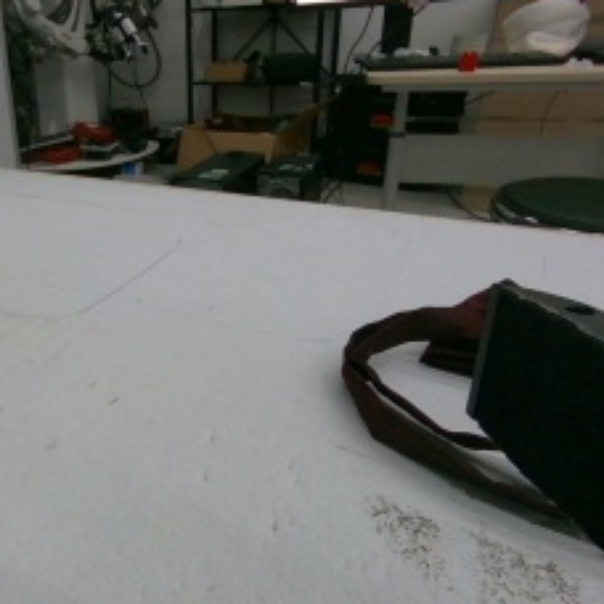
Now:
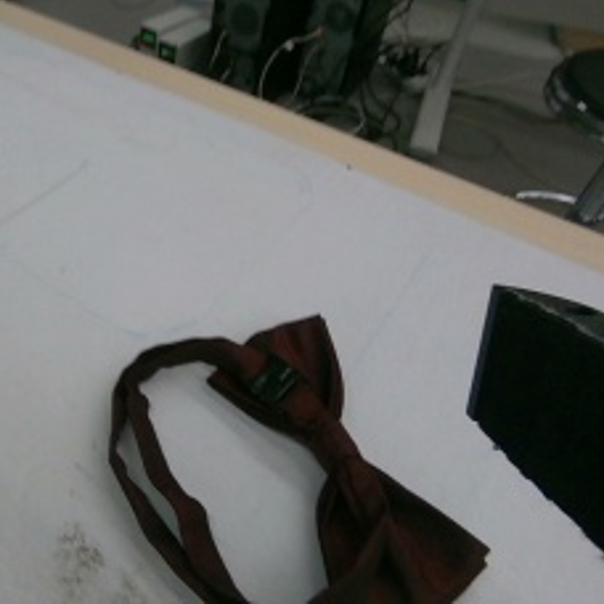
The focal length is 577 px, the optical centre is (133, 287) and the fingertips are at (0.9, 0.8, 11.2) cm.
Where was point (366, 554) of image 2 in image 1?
out of view
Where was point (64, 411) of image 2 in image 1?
[292, 406]
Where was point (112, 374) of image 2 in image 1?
[320, 370]
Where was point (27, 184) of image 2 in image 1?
[134, 259]
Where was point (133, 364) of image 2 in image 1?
[348, 344]
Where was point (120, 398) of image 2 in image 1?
[353, 369]
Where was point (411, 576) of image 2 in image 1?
out of view
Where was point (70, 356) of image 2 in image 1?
[265, 364]
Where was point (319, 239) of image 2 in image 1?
[437, 259]
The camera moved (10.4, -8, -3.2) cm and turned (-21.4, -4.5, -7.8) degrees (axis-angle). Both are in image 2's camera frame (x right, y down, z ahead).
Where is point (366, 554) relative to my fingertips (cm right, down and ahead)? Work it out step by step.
Match in image 1: out of view, so can't triangulate
Estimated depth ≈ 18.8 cm
Right of the camera = (x - centre x) × depth / focal length = (366 - 133) × 18.8 / 577 = 7.6 cm
Down from the camera = (y - centre y) × depth / focal length = (554 - 287) × 18.8 / 577 = 8.7 cm
Offset = (right, down, depth) - fingertips = (7.6, 8.7, 18.8) - (0.9, 0.8, 11.2) = (6.7, 7.9, 7.6) cm
Between the fingers? no
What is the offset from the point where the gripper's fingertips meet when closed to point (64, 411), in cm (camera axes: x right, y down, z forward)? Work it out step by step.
Match in image 1: (292, 406)
Lens distortion: small
Without the rotation = (292, 406) rotated by (21.4, 4.5, 7.8) degrees = (337, 213)
Parallax in x = 337 - 64 = 273 px
Pixels from centre = 337 - 133 = 204 px
Depth = (focal length × move right - pixels from centre × move ahead) / parallax = (577 × 10.4 - 204 × (-3.2)) / 273 = (6000.8 - (-652.8)) / 273 = 6653.6 / 273 = 24.4 cm
Right of the camera = (x - centre x) × depth / focal length = (64 - 133) × 24.4 / 577 = -2.9 cm
Down from the camera = (y - centre y) × depth / focal length = (411 - 287) × 24.4 / 577 = 5.2 cm
Offset = (right, down, depth) - fingertips = (-2.9, 5.2, 24.4) - (0.9, 0.8, 11.2) = (-3.8, 4.4, 13.2) cm
Between the fingers? no
